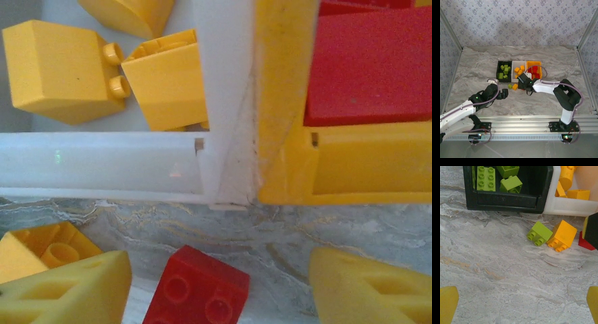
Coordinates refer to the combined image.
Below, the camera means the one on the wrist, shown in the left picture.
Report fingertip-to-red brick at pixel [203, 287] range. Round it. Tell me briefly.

Close to 0.01 metres.

